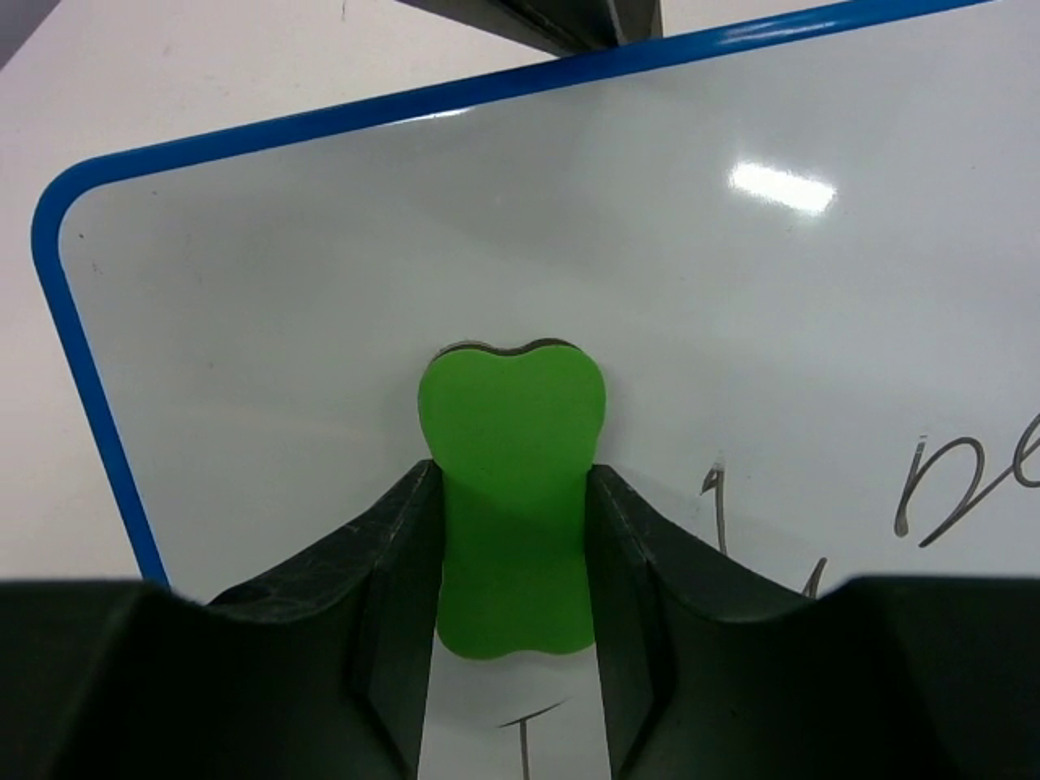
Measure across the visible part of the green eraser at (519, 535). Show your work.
Physical size ≈ 6.7 cm
Opposite edges: (509, 352), (526, 650)
Size in the image = √((526 - 509)² + (650 - 352)²) = 298 px
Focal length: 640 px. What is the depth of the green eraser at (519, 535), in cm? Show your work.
Depth = focal length · physical size / size in the image = 640 · 6.7 / 298 = 14.4 cm
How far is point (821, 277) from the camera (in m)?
0.14
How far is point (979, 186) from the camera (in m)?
0.14
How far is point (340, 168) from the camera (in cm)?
13.4
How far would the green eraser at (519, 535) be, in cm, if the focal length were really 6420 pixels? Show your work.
Depth = focal length · physical size / size in the image = 6420 · 6.7 / 298 = 144.3 cm
